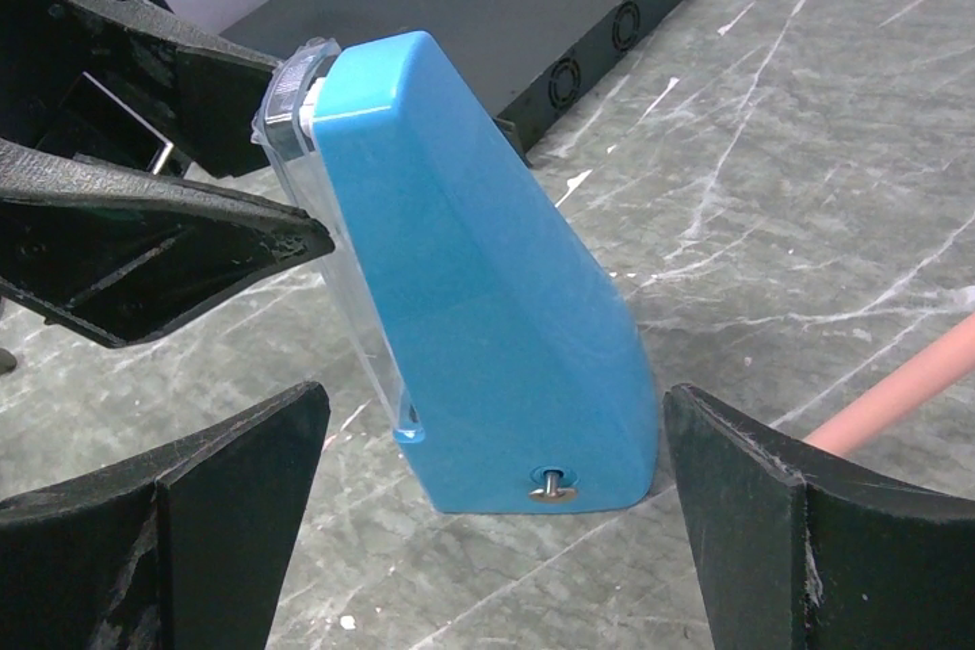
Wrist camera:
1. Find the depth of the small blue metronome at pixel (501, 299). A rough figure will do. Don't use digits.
Eighteen centimetres.
